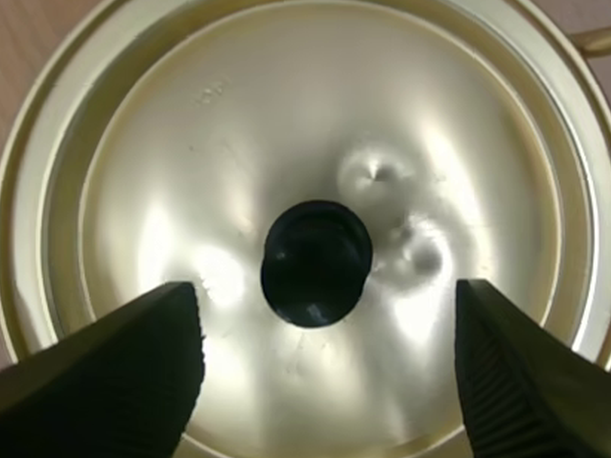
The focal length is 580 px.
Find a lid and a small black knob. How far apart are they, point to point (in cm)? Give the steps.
Lid: pixel (305, 100), depth ≈ 15.3 cm
Small black knob: pixel (317, 249), depth ≈ 13.5 cm
Difference in the image plane ≈ 3.7 cm
Depth difference = 15.3 - 13.5 = 1.8 cm
Total distance = √(difference in the image plane² + depth difference²) = √(3.7² + 1.8²) = 4.1 cm
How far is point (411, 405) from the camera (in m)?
0.154
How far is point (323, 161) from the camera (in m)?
0.152
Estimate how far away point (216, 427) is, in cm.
15.3
